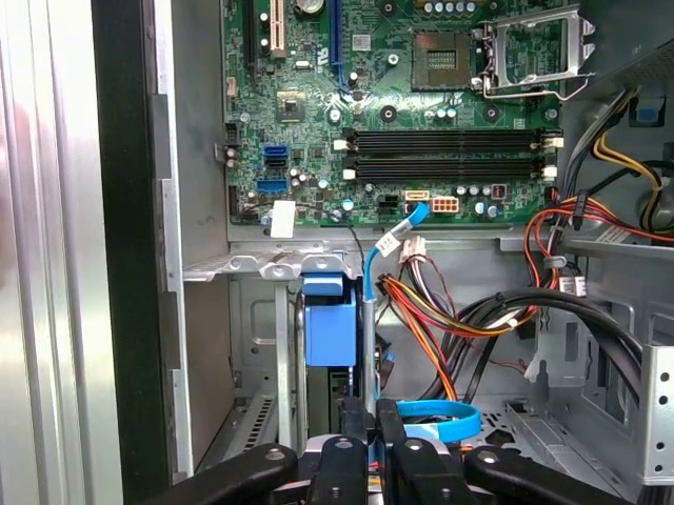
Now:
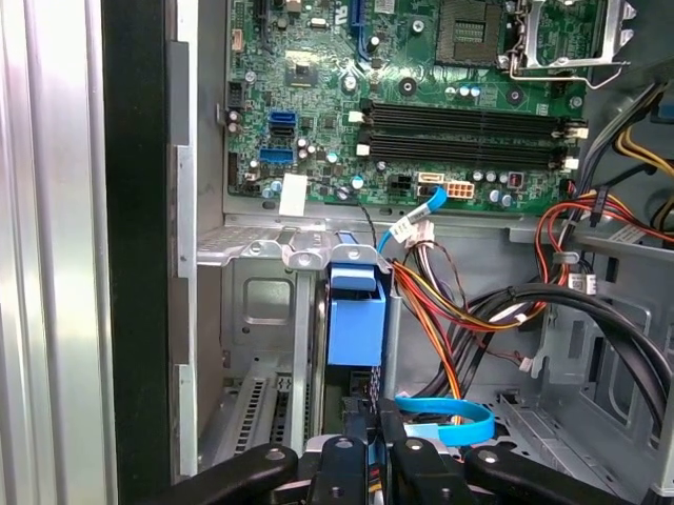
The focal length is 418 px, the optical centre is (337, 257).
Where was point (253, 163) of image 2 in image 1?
[251, 194]
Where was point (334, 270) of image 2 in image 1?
[306, 280]
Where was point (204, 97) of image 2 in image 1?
[201, 138]
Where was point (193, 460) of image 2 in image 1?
[189, 459]
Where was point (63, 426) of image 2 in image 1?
[91, 450]
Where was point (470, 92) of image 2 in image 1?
[446, 113]
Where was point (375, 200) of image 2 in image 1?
[366, 220]
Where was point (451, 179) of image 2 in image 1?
[436, 195]
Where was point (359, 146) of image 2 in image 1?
[345, 171]
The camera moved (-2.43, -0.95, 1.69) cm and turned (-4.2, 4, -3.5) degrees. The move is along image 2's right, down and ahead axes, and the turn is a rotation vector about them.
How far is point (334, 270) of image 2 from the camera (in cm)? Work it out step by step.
Match in image 1: (306, 280)
Lens distortion: small
With the camera's turn undone = (306, 280) rotated by (4.2, -4, 3.5) degrees = (276, 247)
Parallax in x = 276 - 334 = -58 px
Pixels from centre = 276 - 337 = -61 px
Depth = (focal length * move right - pixels from centre * move ahead) / parallax = (418 * (-2.43) - (-61) * 1.69) / (-58) = (-1015.74 - (-103.09)) / (-58) = -912.65 / (-58) = 15.7 cm
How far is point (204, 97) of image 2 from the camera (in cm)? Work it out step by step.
Match in image 1: (201, 138)
Lens distortion: small
With the camera's turn undone = (201, 138) rotated by (4.2, -4, 3.5) degrees = (173, 91)
Parallax in x = 173 - 204 = -31 px
Pixels from centre = 173 - 337 = -164 px
Depth = (focal length * move right - pixels from centre * move ahead) / parallax = (418 * (-2.43) - (-164) * 1.69) / (-31) = (-1015.74 - (-277.16)) / (-31) = -738.58 / (-31) = 23.8 cm
